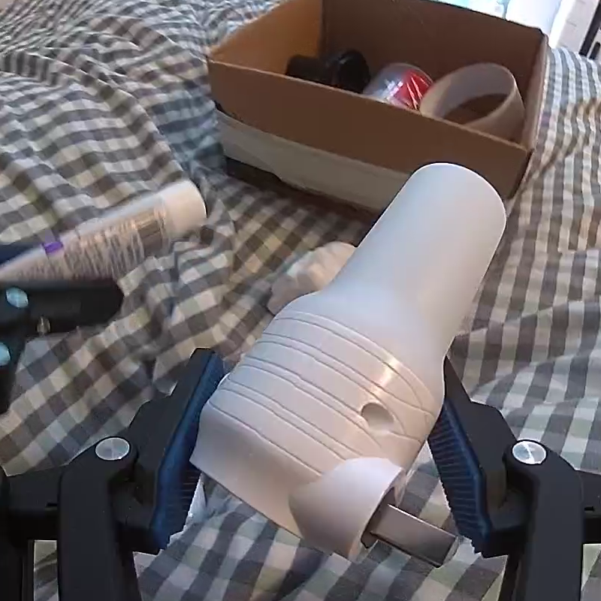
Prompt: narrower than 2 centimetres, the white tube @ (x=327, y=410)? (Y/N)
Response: N.

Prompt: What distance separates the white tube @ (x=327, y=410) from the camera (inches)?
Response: Approximately 3.1 inches.

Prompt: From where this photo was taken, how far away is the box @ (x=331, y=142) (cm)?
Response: Approximately 29.1 centimetres.

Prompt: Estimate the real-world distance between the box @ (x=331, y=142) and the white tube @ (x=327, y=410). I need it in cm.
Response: Approximately 23.1 centimetres.

